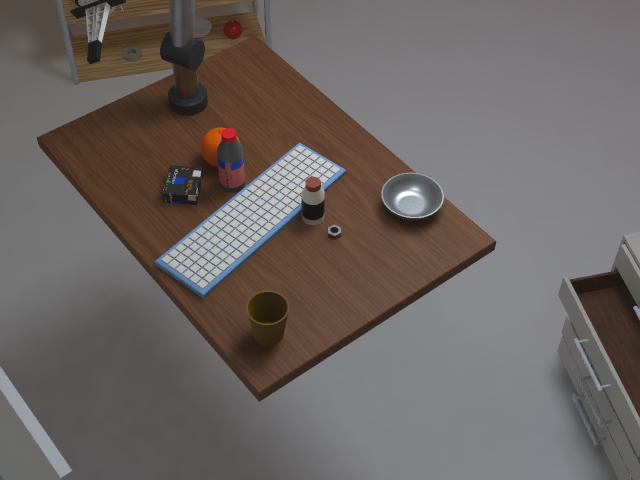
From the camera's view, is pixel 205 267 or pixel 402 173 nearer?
pixel 205 267

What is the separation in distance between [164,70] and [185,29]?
5.514ft

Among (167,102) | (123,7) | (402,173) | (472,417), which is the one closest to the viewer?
(402,173)

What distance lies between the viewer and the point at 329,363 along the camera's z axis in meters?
2.955

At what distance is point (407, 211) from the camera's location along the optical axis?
2.107 m

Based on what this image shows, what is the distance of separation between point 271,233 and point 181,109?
412mm

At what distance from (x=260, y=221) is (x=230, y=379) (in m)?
0.961

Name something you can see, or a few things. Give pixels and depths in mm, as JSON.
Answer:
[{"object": "cup", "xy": [268, 313], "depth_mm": 1906}, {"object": "bottle", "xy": [230, 162], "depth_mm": 2074}]

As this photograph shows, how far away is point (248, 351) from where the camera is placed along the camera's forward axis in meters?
1.882

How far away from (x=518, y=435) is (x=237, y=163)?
122.0 cm

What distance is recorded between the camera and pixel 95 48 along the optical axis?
1912 millimetres

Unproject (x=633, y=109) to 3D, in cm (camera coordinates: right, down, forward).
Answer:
(111.4, -46.4, 367.5)

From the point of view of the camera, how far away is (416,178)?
214.0cm

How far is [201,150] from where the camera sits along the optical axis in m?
2.161

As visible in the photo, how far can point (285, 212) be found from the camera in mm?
2084

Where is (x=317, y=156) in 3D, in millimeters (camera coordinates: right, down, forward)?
(-5, -177, 2190)

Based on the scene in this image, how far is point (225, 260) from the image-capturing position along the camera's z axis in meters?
2.000

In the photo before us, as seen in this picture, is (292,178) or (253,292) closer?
(253,292)
